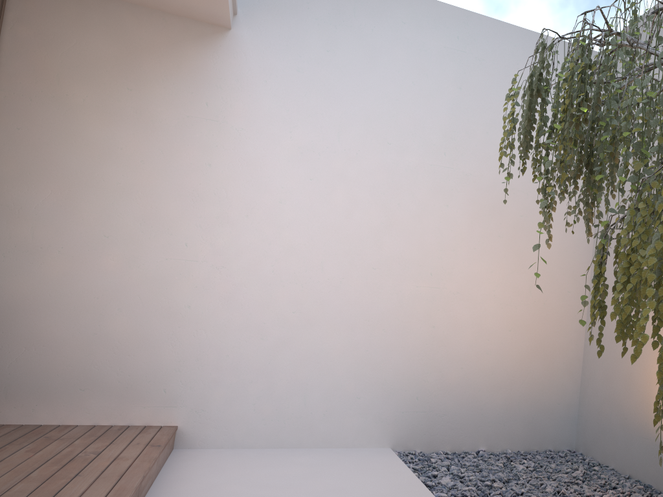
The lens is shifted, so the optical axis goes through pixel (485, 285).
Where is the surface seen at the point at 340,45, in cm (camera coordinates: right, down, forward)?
(-100, -162, 368)

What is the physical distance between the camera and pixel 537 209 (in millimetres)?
4218

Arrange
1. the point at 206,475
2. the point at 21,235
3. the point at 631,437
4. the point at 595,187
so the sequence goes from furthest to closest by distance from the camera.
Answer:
the point at 631,437, the point at 21,235, the point at 206,475, the point at 595,187

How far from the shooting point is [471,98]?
13.2ft

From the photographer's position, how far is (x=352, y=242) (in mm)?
3670

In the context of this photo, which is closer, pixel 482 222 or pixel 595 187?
pixel 595 187

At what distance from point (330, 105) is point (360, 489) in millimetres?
2444

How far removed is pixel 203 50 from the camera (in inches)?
132

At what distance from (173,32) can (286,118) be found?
2.60 feet

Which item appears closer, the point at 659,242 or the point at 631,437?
the point at 659,242

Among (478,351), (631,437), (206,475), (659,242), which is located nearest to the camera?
(659,242)

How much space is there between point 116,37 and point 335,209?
157cm

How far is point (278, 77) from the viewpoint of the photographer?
3520 mm

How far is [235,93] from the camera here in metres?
3.42

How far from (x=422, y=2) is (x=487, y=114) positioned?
0.91m

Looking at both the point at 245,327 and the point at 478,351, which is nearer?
the point at 245,327

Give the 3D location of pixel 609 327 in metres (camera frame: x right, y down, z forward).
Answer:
(0.94, 0.32, 4.06)

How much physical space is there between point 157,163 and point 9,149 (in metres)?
0.70

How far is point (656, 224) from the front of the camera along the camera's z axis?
48.0 inches

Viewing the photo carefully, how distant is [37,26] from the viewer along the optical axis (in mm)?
3039

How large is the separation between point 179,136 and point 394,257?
1.51 metres

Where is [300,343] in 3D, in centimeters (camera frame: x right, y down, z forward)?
(-119, 38, 353)

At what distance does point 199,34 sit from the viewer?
11.0 ft
